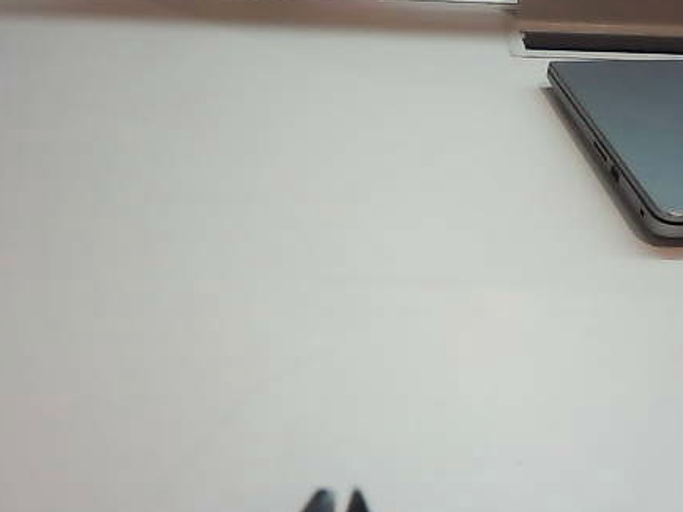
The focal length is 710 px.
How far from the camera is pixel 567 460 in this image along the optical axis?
26.4 centimetres

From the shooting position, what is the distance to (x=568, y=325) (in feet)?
1.067

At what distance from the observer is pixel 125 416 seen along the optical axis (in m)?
0.289

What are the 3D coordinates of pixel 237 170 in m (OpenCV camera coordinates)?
(-0.064, -0.053, 0.447)

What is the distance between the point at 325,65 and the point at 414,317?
31.9cm

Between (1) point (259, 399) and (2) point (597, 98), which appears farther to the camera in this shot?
(2) point (597, 98)

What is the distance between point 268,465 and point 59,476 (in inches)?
2.87

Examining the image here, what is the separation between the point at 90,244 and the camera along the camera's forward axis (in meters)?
0.384

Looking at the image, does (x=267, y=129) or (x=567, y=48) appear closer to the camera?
(x=267, y=129)

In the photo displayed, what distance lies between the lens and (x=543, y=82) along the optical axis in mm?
558

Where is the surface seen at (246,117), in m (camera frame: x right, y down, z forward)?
(-0.066, -0.098, 0.509)

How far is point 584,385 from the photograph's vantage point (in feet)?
0.966

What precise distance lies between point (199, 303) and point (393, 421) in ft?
0.377

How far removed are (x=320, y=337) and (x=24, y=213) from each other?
194 millimetres

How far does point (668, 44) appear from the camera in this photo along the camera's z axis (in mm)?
641

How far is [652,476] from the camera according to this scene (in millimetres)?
257

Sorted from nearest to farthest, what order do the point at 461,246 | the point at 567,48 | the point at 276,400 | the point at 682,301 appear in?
1. the point at 276,400
2. the point at 682,301
3. the point at 461,246
4. the point at 567,48

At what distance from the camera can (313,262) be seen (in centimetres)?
36.9

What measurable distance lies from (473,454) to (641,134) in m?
0.266

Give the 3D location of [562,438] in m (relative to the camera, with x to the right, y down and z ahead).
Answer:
(0.085, 0.071, 0.272)

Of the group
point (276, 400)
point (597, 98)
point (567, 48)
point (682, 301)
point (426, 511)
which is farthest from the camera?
point (567, 48)

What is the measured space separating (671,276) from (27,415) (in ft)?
0.977

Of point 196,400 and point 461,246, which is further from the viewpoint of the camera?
point 461,246
